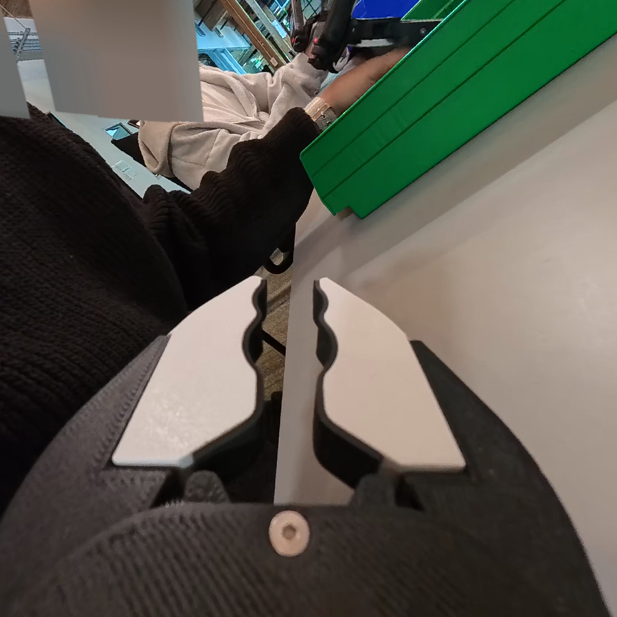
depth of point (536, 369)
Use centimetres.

~16.3 centimetres

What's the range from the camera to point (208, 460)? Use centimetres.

~6.6 centimetres

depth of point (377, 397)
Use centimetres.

~8.0 centimetres

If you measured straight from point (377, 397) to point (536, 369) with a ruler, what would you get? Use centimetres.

~12.3 centimetres

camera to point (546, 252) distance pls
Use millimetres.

~198 millimetres

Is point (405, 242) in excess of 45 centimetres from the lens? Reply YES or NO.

NO

